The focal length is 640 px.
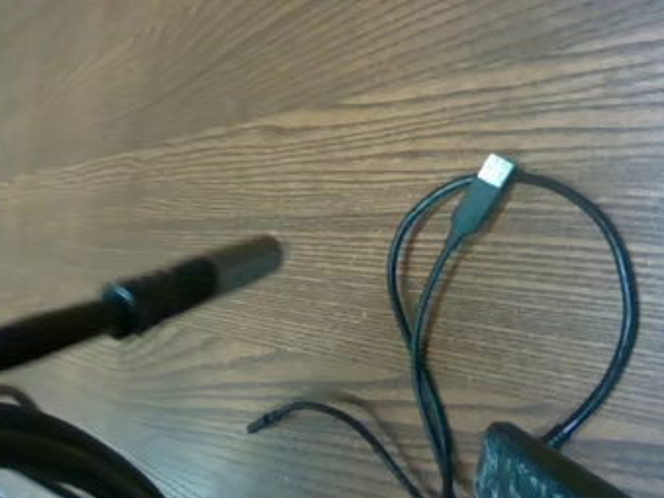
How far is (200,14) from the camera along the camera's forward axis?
528 millimetres

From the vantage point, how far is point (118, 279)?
1.960 feet

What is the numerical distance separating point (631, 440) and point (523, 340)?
0.188ft

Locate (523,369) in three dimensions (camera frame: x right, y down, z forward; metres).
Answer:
(0.086, 0.055, 0.316)

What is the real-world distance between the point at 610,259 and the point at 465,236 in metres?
0.068

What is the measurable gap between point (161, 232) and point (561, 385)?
35.6 centimetres

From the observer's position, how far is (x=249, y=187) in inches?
18.26

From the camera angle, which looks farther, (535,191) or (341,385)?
(341,385)

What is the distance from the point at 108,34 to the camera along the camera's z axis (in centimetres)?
65.3

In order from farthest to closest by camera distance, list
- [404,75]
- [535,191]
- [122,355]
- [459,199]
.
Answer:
[122,355] > [404,75] > [459,199] > [535,191]

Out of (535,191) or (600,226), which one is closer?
(600,226)

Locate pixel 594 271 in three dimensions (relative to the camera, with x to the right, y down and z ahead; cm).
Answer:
(11.1, 0.9, 29.7)

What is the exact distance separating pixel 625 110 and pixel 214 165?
0.299 m

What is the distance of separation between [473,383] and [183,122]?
1.090ft

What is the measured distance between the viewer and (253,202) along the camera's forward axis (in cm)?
46.1

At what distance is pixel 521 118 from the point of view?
32.3cm

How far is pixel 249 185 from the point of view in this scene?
18.26 inches

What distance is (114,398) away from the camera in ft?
1.924

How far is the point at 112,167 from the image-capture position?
62.5 centimetres

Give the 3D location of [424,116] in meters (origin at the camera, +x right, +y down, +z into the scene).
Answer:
(0.049, -0.073, 0.362)

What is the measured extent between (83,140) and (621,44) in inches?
21.94

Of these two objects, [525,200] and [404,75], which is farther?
[404,75]

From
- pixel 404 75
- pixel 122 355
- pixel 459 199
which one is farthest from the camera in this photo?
pixel 122 355
